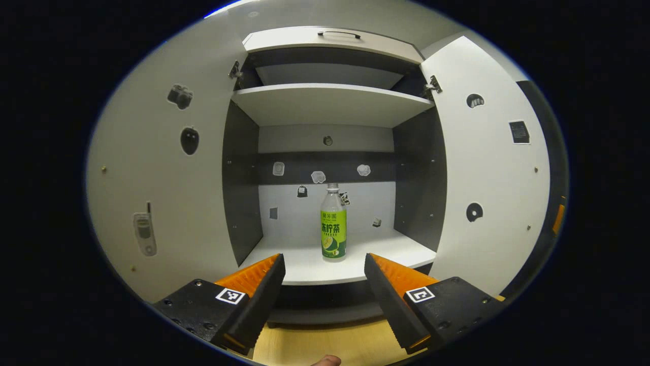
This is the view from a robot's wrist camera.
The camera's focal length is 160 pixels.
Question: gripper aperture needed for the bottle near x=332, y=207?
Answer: roughly 55 millimetres

